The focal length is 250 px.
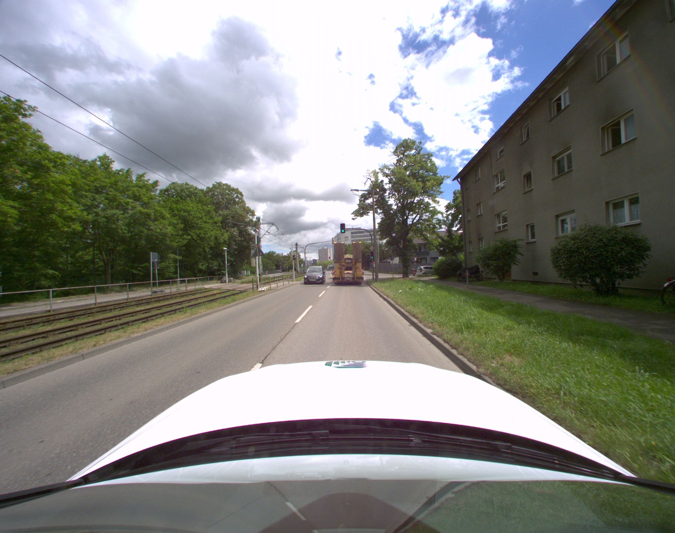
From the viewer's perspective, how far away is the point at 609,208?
30.7ft

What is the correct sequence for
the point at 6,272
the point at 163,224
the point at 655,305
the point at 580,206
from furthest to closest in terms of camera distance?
the point at 163,224 > the point at 6,272 > the point at 580,206 > the point at 655,305

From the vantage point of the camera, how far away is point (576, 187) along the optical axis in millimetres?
10650

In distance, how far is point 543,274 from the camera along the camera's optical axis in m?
12.9

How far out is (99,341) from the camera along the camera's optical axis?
5343 millimetres

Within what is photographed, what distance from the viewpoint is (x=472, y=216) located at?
846 inches

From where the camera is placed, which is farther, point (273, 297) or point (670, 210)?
point (273, 297)

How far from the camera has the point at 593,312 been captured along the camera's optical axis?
20.1ft

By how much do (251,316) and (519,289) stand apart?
36.1 ft

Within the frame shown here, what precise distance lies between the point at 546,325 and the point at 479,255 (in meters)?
10.7

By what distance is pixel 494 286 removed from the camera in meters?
13.0

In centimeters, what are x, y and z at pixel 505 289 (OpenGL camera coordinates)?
(767, -112, -1182)

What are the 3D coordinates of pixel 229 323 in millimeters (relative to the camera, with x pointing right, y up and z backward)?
(-3233, -1645, -7257)

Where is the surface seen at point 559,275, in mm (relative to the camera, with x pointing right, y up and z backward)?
(7392, -349, -8599)

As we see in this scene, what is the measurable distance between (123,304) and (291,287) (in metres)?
9.60

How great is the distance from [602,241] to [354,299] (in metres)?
8.57

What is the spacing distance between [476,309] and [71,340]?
10.1 m

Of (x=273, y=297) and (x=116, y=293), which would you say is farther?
(x=116, y=293)

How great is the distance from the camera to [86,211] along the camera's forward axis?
70.1 feet

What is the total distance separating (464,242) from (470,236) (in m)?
1.54

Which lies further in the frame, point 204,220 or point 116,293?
point 204,220

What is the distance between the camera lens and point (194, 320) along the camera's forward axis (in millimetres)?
7538

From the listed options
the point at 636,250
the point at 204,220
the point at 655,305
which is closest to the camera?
the point at 655,305
